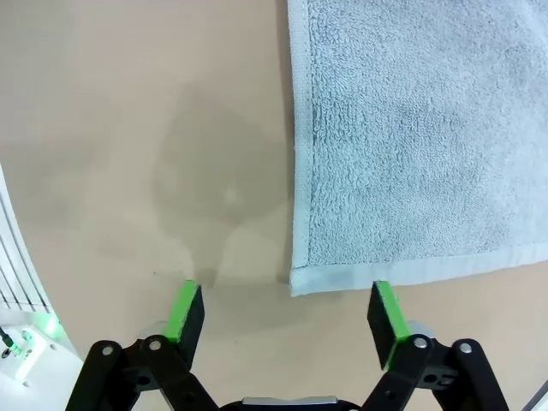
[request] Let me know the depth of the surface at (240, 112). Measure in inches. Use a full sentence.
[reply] The depth of the surface at (240, 112) is 4.8 inches.
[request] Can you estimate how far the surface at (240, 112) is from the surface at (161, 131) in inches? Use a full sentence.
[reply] The vector from the surface at (161, 131) to the surface at (240, 112) has a length of 1.4 inches.
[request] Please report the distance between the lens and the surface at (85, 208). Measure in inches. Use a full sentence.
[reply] In camera coordinates, the surface at (85, 208) has a depth of 5.3 inches.
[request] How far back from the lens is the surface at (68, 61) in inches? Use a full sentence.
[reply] Looking through the camera, the surface at (68, 61) is about 4.1 inches away.
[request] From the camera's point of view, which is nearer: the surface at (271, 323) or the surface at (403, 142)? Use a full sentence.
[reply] Comparing how far the surface at (271, 323) and the surface at (403, 142) are from the camera, the nearer is the surface at (403, 142).
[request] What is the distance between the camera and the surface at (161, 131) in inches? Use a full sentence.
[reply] As far as I can tell, the surface at (161, 131) is 4.9 inches from the camera.
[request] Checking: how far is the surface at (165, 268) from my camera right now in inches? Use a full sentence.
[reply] The range from the camera to the surface at (165, 268) is 6.0 inches.
